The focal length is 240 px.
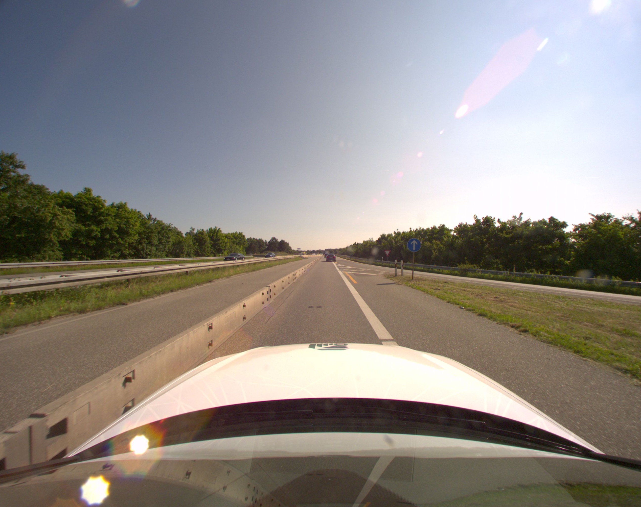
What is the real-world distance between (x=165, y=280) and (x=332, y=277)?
28.9ft

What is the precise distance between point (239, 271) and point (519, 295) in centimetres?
1666

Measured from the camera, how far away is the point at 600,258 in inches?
659

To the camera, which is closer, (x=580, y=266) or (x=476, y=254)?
(x=580, y=266)

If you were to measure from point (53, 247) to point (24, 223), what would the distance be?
8.95 feet

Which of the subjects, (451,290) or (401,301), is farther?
(451,290)

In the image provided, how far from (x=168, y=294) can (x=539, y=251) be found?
30.8m

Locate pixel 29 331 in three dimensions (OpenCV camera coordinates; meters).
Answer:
(-6.00, 1.59, 4.87)

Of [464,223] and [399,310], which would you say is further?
[464,223]

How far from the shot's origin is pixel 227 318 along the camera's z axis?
4.30 meters

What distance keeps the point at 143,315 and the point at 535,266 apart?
29692 mm

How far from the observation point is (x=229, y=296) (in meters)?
8.68

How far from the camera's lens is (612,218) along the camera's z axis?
63.0 ft

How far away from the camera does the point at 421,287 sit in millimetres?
9726

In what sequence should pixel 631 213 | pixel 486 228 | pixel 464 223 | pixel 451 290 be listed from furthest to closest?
pixel 464 223 > pixel 486 228 > pixel 631 213 > pixel 451 290

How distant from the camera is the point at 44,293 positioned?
6651 mm

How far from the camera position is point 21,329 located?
4984 mm

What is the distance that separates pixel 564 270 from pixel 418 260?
51.7ft

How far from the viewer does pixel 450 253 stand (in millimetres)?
27372

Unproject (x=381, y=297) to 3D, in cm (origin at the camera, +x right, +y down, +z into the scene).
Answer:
(190, 151, 813)

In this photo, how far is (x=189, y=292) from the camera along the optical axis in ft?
31.3

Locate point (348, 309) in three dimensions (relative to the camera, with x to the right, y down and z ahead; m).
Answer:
(0.60, 1.48, 6.28)

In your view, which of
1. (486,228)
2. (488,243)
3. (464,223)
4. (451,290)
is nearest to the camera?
(451,290)
